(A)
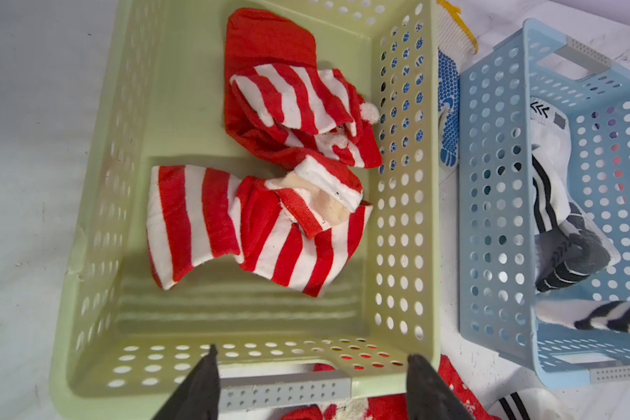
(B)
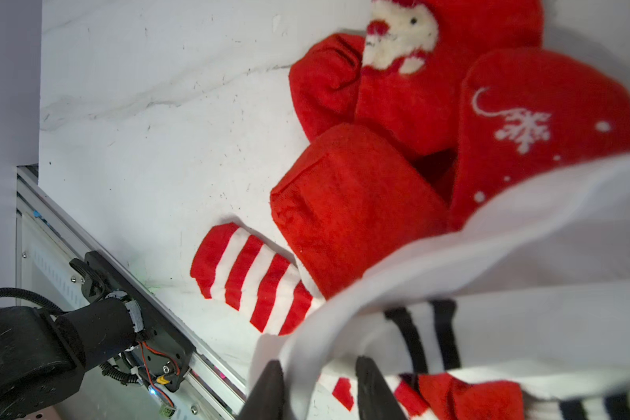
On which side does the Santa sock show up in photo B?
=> right
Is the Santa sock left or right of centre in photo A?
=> left
